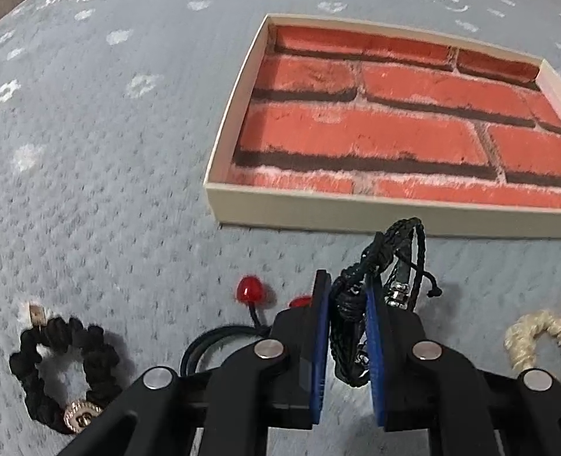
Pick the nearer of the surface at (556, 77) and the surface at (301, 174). The nearer one is the surface at (301, 174).
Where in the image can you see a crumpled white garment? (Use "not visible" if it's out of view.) not visible
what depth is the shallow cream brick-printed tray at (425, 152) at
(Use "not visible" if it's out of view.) Its depth is about 25.5 centimetres.
